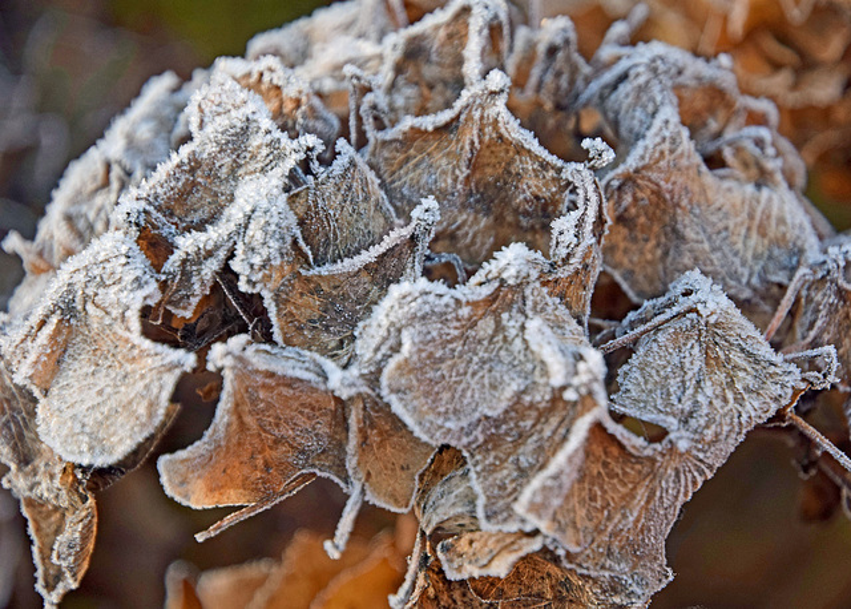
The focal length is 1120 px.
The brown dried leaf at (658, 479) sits 86 millimeters from the camera.
